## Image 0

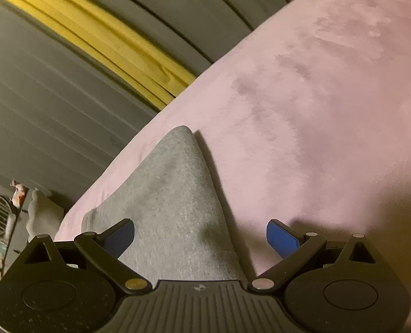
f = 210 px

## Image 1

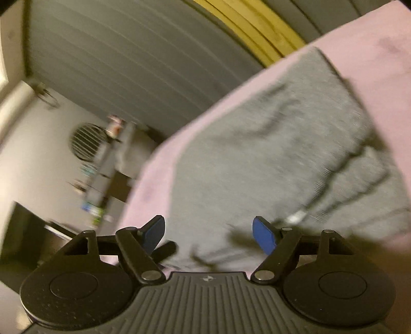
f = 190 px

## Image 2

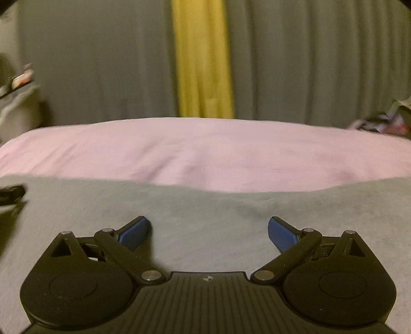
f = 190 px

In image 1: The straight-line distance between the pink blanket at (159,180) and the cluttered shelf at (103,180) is 1397 mm.
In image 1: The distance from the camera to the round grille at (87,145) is 1999 mm.
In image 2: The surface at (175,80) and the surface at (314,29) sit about 879 mm from each other.
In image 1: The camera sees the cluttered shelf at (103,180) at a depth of 1750 mm.
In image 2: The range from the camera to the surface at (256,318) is 40 mm.
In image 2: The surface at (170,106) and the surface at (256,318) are 1206 mm apart.
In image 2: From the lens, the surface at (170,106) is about 1119 mm away.
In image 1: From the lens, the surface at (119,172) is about 1852 mm away.
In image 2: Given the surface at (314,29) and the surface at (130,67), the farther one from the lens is the surface at (130,67).
